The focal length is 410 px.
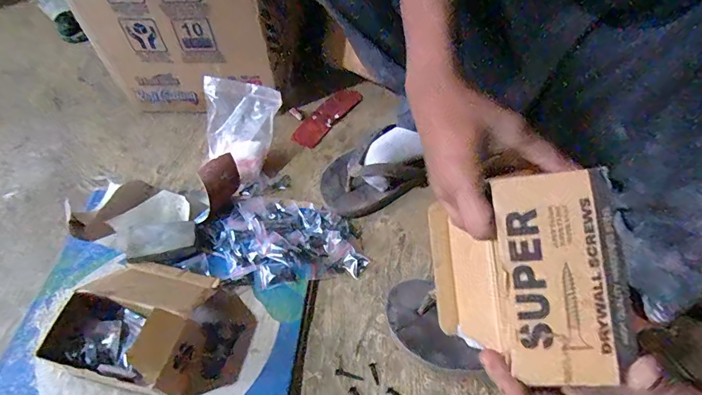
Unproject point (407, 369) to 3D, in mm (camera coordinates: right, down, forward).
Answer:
(63, 193, 461)

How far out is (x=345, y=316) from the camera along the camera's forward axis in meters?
0.498

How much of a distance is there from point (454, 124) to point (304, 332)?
0.312 metres

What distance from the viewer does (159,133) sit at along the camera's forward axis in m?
0.664

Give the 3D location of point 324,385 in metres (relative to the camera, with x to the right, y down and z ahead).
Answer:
(-0.029, 0.208, 0.453)

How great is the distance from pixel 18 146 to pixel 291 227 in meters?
0.497

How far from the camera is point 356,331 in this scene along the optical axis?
1.600 feet

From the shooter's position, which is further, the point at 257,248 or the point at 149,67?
the point at 149,67

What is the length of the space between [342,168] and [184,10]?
30.2 centimetres

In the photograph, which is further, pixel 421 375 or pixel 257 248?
pixel 257 248

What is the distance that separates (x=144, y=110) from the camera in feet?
2.215

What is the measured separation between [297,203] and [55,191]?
14.20 inches

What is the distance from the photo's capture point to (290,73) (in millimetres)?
643

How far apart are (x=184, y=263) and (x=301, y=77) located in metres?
0.335

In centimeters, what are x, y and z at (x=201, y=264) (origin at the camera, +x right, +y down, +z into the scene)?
(-19.3, 8.7, 53.2)

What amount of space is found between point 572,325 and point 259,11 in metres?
0.519

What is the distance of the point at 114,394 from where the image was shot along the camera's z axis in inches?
17.43

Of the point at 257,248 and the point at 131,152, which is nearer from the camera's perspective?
the point at 257,248

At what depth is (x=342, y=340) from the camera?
48.3 centimetres

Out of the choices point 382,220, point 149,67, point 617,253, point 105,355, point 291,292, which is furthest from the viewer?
point 149,67

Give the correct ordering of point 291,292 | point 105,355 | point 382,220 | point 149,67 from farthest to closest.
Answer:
point 149,67 → point 382,220 → point 291,292 → point 105,355

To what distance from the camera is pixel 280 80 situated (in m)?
0.641

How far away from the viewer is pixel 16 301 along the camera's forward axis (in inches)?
20.94
